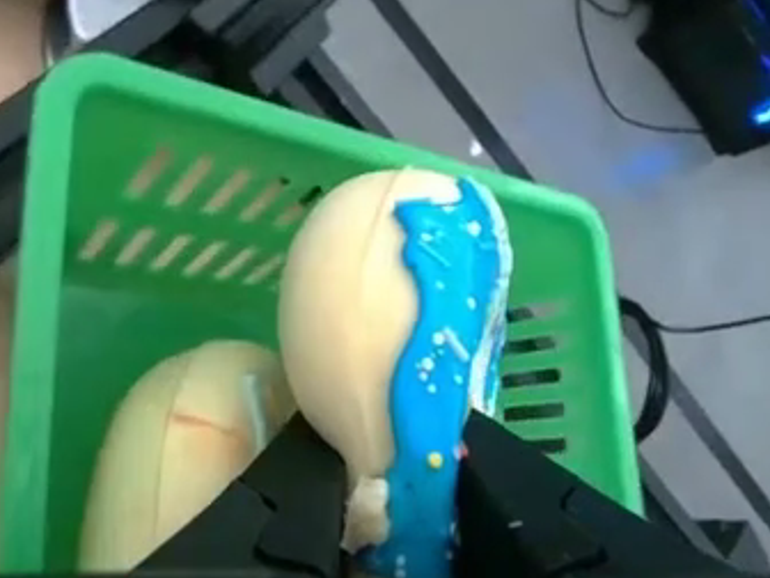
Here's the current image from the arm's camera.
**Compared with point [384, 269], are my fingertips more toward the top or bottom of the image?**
Bottom.

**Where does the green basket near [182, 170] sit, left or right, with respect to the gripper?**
left

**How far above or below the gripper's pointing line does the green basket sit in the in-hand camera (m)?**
0.031 up

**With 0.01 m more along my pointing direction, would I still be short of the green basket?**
Yep.

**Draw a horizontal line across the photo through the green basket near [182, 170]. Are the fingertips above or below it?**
Below.

